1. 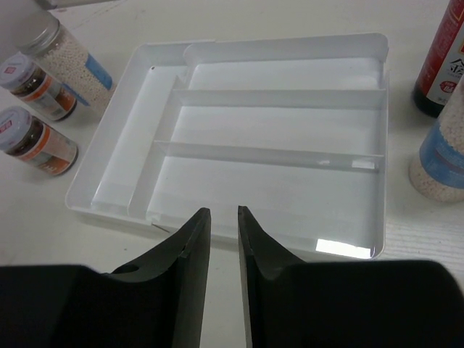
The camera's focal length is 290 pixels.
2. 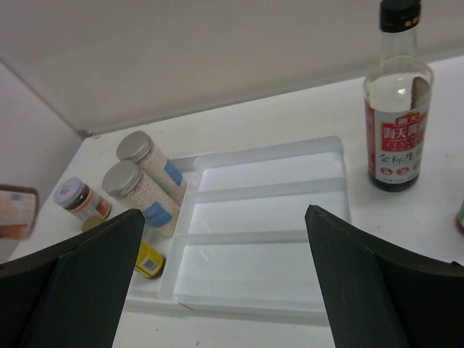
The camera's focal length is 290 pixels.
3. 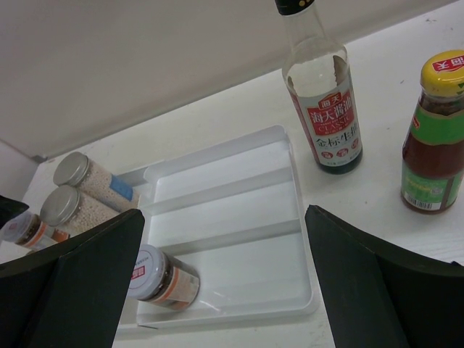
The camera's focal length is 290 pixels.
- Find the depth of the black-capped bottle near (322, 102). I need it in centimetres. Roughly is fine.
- 28cm
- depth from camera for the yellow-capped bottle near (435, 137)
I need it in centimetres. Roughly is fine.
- 22cm
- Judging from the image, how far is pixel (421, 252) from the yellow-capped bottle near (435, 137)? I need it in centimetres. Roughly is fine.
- 14cm
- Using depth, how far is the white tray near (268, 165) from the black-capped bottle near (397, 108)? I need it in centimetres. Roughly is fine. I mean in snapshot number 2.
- 25cm
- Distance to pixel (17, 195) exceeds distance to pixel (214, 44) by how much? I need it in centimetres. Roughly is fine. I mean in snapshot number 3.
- 26cm
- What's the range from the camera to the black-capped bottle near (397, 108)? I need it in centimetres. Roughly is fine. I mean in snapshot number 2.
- 29cm
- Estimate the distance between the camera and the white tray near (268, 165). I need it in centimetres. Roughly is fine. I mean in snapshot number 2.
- 51cm
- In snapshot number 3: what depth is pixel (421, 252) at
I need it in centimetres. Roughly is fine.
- 30cm
